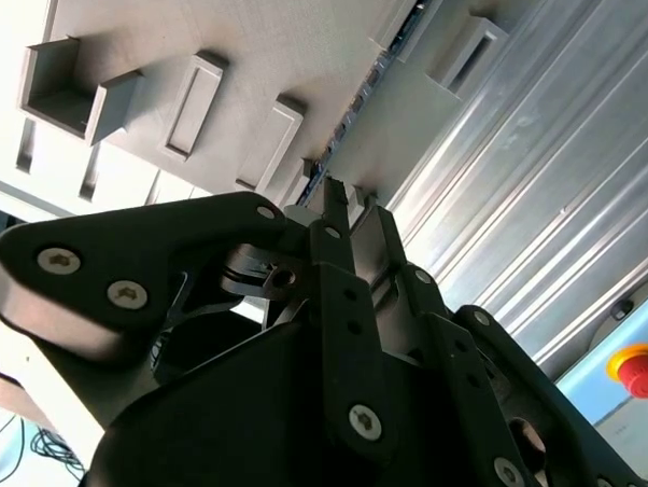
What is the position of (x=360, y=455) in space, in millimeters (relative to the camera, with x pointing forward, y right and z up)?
(61, 5, -30)

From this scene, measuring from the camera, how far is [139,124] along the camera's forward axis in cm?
24.5

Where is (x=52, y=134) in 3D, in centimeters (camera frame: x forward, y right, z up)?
(25.5, -16.5, 6.6)

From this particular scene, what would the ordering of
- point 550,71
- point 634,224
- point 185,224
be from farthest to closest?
point 634,224 → point 550,71 → point 185,224

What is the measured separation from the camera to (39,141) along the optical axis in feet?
0.849

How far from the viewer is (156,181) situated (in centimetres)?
27.1

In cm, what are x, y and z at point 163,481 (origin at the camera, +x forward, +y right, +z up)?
(5.2, -2.0, -3.0)

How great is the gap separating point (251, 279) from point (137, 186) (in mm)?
194

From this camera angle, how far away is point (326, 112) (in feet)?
0.789

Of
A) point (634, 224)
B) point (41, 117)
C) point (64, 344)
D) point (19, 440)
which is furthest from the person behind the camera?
point (19, 440)

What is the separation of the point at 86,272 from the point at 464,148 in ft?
0.758

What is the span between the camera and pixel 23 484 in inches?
65.43

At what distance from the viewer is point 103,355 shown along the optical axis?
6.8 centimetres

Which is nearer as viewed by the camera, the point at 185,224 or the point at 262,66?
the point at 185,224

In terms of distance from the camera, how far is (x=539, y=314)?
0.321 meters

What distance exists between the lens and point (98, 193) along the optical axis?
10.88 inches

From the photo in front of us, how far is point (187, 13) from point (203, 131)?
0.201 ft

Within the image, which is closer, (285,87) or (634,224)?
(285,87)

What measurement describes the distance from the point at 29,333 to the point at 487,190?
0.842 feet

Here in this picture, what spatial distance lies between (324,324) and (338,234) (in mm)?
45

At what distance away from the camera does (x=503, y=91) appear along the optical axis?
0.785ft

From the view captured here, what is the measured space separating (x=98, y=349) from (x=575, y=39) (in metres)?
0.264

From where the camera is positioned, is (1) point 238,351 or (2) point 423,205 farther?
(2) point 423,205
